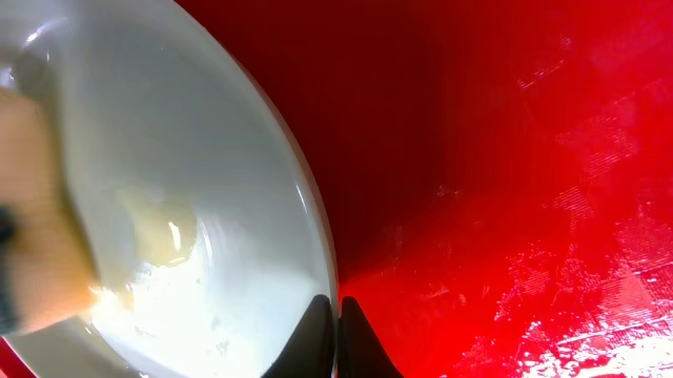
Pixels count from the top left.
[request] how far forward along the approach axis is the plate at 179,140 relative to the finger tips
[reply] Around 3.8 cm forward.
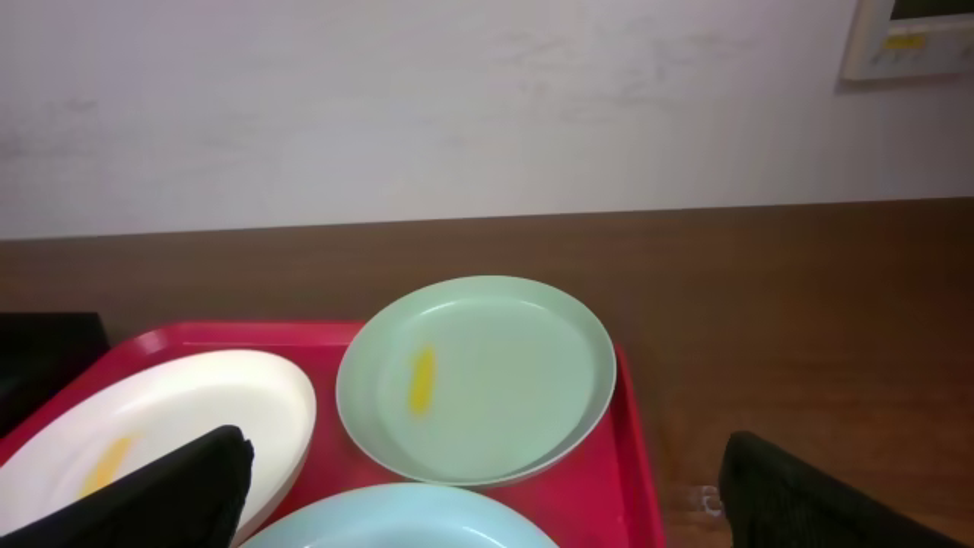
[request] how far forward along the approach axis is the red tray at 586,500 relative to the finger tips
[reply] Around 12.2 cm forward.
